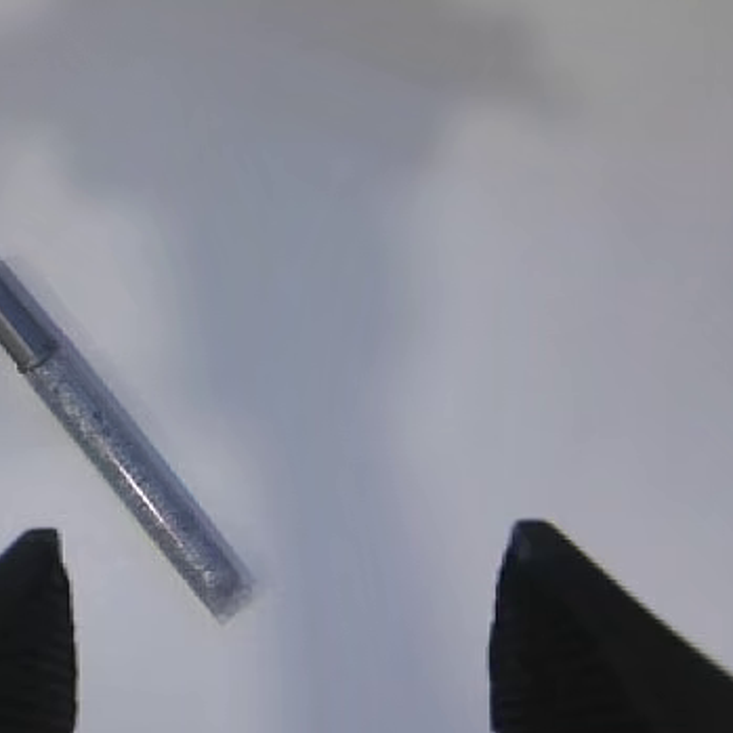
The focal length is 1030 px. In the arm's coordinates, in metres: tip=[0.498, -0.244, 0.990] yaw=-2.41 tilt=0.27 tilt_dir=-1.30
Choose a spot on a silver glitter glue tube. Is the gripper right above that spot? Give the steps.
Silver glitter glue tube: at (64, 379)
Spot straight below the gripper: (188, 303)
Error right in the picture ≈ -0.036 m
Error up in the picture ≈ -0.020 m
Picture right, in the arm's axes = (cos(yaw), sin(yaw)) = (cos(-2.41), sin(-2.41)) = (-0.744, -0.668)
Picture up, in the arm's axes = (-sin(yaw), cos(yaw)) = (0.668, -0.744)
Move = error right × picture right + error up × picture up = -0.036 × (-0.744, -0.668) + (-0.020) × (0.668, -0.744) = (0.013, 0.039) m
Goal = tip + move = (0.498, -0.244) + (0.013, 0.039) = (0.511, -0.205) m
Length of the move = √(0.013² + 0.039²) = 0.041 m
Lined up (within 0.02 m)? 0.041 ≥ 0.02, so no
